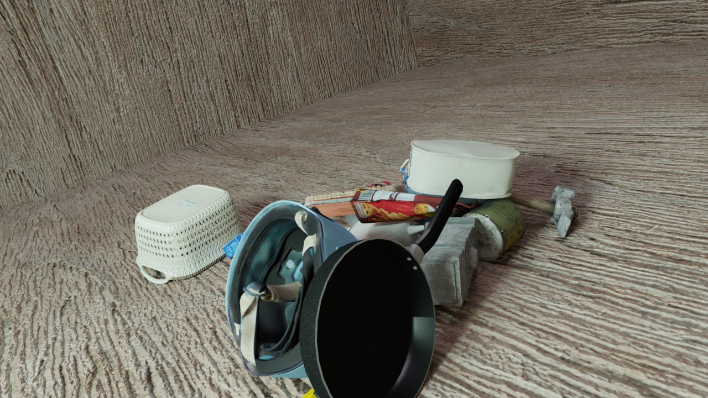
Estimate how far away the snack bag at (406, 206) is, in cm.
88.0
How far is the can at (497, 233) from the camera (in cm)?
86.6
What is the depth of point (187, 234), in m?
1.091
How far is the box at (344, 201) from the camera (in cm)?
98.7
